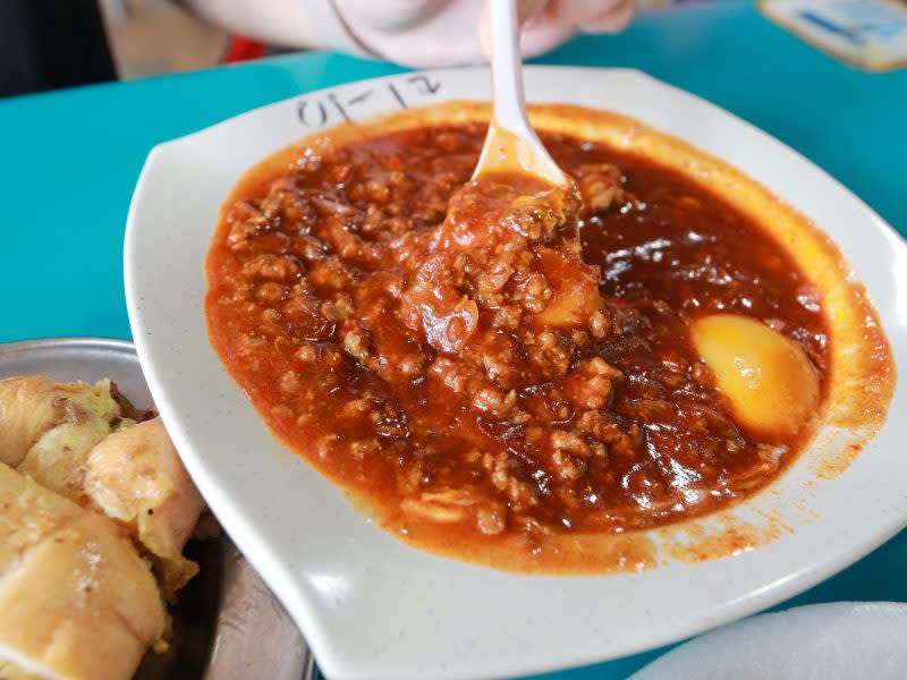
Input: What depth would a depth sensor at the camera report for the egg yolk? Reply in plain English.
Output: Somewhere near 276 mm.
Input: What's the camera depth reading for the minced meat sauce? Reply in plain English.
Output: The camera is 273 mm from the minced meat sauce.
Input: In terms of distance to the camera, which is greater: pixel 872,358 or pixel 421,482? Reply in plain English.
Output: Pixel 872,358 sits farther back.
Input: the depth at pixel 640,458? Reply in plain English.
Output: Depth: 257 mm.
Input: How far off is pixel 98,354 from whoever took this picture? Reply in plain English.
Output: It's about 274 mm away.
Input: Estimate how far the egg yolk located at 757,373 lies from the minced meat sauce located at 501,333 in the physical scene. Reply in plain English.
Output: 66 mm
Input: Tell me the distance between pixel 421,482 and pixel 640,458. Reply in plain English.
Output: I get 54 mm.
